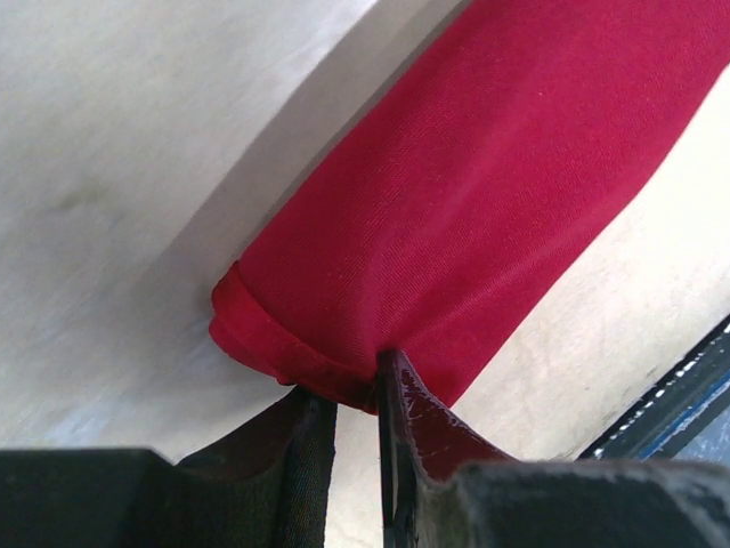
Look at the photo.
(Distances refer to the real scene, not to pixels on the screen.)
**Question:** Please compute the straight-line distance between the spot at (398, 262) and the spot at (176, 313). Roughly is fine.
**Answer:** Around 54 mm

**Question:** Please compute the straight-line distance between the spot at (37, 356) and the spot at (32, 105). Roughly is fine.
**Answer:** Around 54 mm

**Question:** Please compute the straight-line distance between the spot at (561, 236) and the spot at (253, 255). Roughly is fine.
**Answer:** Around 85 mm

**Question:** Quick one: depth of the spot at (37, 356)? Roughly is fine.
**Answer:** Around 109 mm

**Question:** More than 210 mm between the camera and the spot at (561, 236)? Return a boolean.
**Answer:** False

